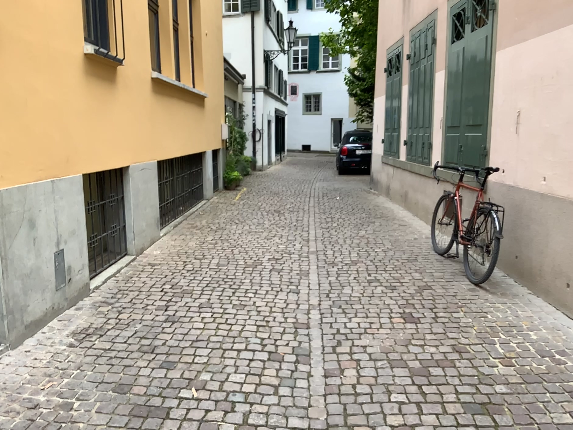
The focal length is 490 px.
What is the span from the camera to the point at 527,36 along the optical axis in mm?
4306

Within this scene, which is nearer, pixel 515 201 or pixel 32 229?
pixel 32 229

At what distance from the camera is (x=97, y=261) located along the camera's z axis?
4.52 m

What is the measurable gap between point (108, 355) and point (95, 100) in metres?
2.34

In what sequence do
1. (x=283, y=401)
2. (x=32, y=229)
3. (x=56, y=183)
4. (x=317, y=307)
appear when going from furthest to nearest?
(x=317, y=307), (x=56, y=183), (x=32, y=229), (x=283, y=401)

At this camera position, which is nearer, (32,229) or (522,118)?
(32,229)

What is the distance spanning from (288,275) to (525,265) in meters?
2.18

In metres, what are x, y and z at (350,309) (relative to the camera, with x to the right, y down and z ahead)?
(0.52, 0.77, 4.04)

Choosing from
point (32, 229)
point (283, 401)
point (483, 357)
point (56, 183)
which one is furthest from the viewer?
point (56, 183)

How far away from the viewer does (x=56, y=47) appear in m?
3.65

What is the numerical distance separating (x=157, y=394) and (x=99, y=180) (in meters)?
2.59

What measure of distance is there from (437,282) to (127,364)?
294 cm

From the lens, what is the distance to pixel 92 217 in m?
4.42

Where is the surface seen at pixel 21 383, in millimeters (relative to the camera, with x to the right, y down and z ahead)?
(-1495, 949, 2760)

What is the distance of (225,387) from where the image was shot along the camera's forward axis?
281 cm

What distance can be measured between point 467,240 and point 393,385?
227 centimetres

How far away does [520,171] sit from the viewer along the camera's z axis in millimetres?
4473

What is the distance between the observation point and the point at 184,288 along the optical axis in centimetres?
447

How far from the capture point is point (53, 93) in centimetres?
364

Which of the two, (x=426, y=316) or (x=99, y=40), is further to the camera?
(x=99, y=40)

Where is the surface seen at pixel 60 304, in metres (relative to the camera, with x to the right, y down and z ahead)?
(-1.73, 0.69, 3.76)

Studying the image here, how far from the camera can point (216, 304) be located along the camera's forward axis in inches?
161

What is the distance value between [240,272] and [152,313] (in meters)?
1.29
